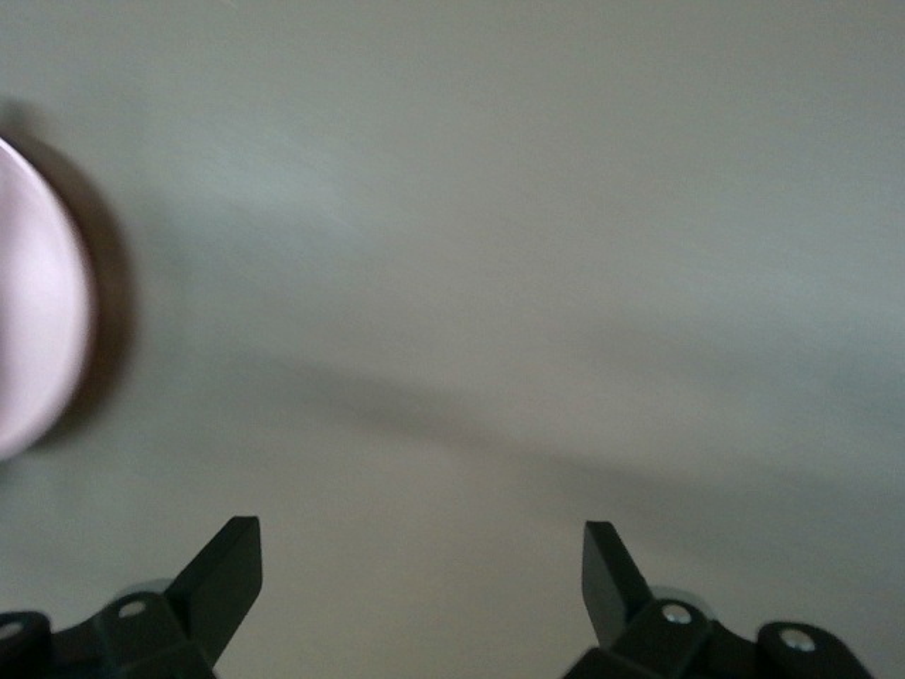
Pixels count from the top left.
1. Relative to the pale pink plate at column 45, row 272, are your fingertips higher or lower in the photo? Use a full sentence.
In the photo, the fingertips appear lower than the pale pink plate at column 45, row 272.
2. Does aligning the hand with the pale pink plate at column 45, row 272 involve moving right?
No
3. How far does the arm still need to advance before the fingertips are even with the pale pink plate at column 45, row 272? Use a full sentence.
To be level with the pale pink plate at column 45, row 272, the gripper must still advance 15.5cm.
